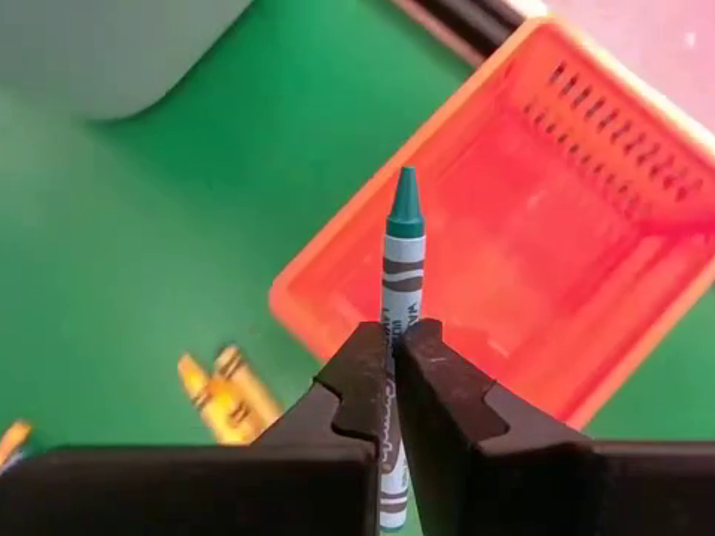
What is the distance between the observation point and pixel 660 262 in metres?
0.200

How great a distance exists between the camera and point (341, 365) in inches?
3.23

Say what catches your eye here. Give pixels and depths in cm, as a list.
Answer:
- orange basket [624,224]: 22.5 cm
- green crayon [401,283]: 10.1 cm

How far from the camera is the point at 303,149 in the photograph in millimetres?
238

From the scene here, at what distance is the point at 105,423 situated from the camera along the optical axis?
22.7cm

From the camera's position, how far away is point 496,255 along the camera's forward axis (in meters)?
0.229

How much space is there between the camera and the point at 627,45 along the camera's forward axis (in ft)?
0.786

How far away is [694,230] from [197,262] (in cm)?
21.6

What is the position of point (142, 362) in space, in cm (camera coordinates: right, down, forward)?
(-10.3, 4.5, 22.9)

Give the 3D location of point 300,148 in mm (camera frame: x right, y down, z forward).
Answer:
(-28, -59, 238)

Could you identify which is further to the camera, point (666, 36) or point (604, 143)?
point (666, 36)

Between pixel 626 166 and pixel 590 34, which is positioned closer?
pixel 626 166

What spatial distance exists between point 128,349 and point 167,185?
8.1 cm

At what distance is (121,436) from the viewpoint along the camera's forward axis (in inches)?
8.90

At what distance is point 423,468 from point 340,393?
2.4 centimetres

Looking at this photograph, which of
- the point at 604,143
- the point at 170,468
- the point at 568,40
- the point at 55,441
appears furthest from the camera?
the point at 55,441

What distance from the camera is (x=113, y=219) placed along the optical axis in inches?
9.29

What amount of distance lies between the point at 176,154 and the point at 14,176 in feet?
0.273
